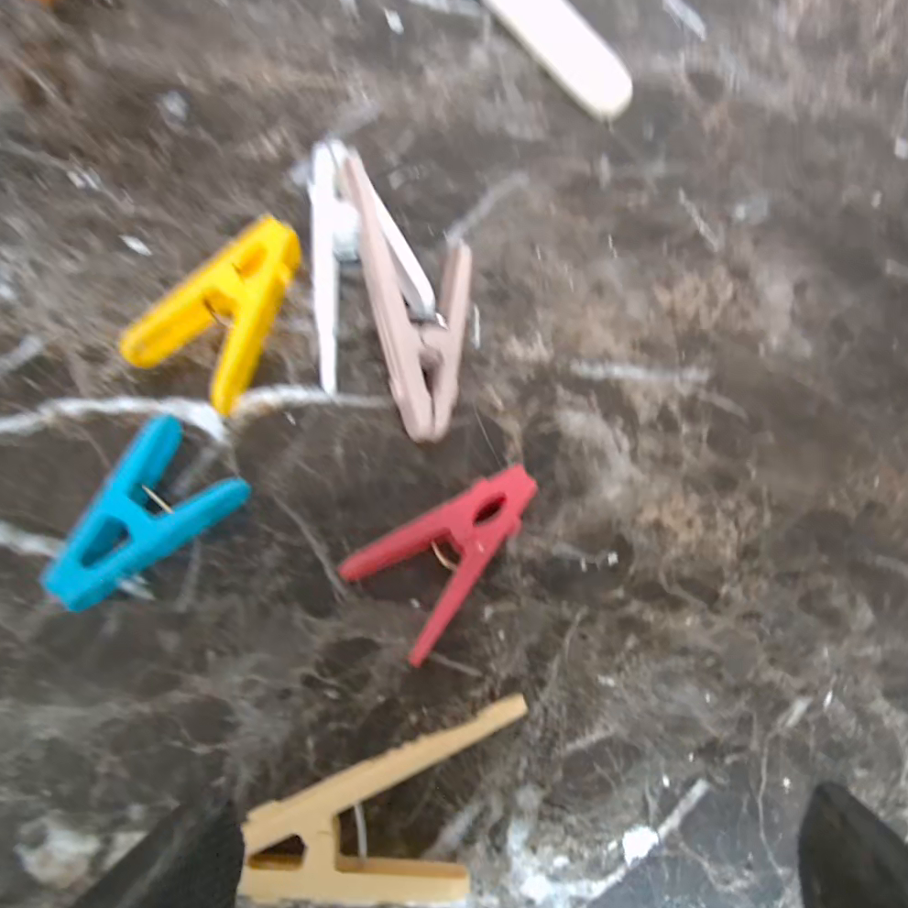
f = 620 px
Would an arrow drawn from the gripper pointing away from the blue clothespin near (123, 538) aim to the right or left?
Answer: right
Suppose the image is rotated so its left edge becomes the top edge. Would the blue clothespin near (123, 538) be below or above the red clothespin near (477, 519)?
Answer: above
